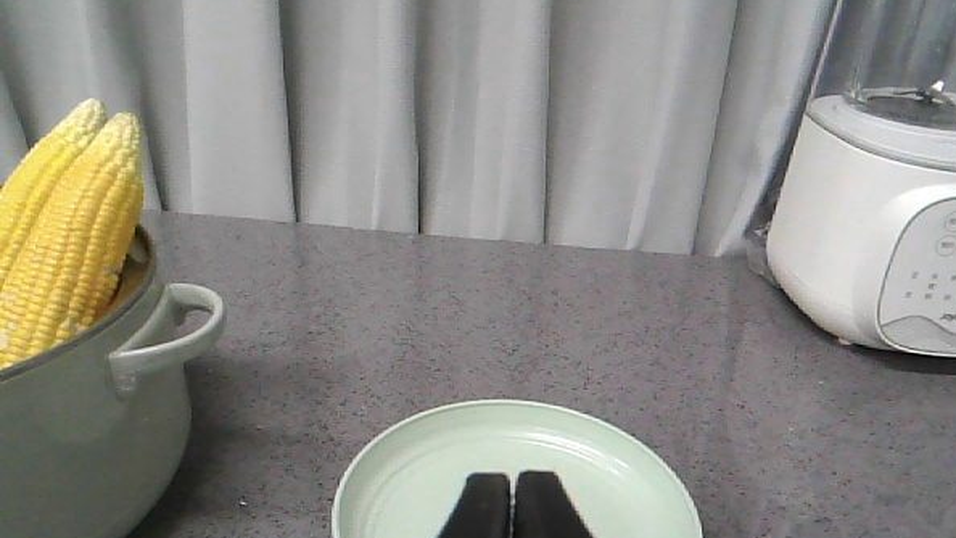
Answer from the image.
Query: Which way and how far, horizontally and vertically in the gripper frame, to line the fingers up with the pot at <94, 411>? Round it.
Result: left by 7 inches, then down by 4 inches
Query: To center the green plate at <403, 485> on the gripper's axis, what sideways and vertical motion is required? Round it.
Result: left by 3 inches, then down by 7 inches
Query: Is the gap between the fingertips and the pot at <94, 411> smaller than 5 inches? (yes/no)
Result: no
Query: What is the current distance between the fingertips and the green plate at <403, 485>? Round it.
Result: approximately 14 inches
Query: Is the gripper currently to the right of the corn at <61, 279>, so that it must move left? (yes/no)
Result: yes
